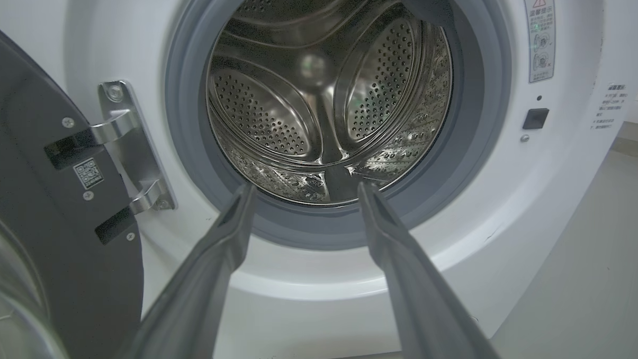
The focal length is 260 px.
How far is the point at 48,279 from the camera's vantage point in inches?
6.95

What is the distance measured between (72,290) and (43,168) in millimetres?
98

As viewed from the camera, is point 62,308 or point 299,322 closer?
point 62,308

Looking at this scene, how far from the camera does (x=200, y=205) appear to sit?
0.993 ft

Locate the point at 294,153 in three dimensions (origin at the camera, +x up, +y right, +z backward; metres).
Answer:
(0.070, -0.067, -0.710)

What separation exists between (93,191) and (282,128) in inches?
19.63

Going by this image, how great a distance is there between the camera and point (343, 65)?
0.60 m

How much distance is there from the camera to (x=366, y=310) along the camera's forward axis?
1.353 feet

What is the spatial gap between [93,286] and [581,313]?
0.88 m

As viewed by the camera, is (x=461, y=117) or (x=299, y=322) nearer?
(x=461, y=117)

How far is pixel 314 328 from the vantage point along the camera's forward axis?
1.413 feet

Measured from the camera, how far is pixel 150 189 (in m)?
0.26

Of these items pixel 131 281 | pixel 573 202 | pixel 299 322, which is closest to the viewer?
pixel 131 281

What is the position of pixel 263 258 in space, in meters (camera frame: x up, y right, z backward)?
(-0.108, -0.076, -0.358)

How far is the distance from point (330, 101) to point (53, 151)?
53.9cm

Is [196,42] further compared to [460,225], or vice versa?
[460,225]

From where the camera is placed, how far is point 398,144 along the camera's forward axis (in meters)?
0.65

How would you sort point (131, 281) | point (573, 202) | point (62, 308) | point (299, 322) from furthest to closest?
point (299, 322) > point (573, 202) > point (131, 281) > point (62, 308)

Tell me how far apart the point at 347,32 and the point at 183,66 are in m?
0.44

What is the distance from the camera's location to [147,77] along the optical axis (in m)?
0.22

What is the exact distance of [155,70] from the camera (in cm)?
22.1

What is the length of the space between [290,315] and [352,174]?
0.37m

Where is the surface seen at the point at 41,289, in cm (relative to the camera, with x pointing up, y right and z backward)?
(-7.9, -19.7, -17.2)
